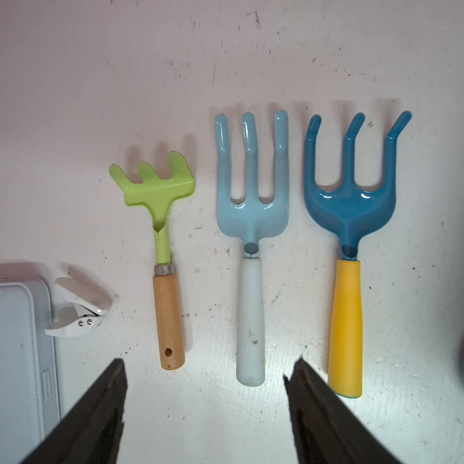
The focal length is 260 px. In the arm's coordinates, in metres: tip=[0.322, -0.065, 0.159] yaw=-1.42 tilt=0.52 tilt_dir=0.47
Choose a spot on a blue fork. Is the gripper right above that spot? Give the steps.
Blue fork: pixel (250, 219)
Going straight down, the gripper lands at: (234, 290)
Offset right in the image: about 0.014 m
Offset up in the image: about 0.062 m
Image right, in the arm's axes = (cos(yaw), sin(yaw)) = (cos(-1.42), sin(-1.42)) = (0.150, -0.989)
Image up, in the arm's axes = (-sin(yaw), cos(yaw)) = (0.989, 0.150)
Move = offset right * image right + offset up * image up = 0.014 * (0.150, -0.989) + 0.062 * (0.989, 0.150) = (0.063, -0.005) m
New position = tip + move = (0.322, -0.065) + (0.063, -0.005) = (0.385, -0.070) m
Distance to move = sqrt(0.063^2 + (-0.005)^2) = 0.063 m
Lined up (within 0.02 m)? 0.063 >= 0.02, so no
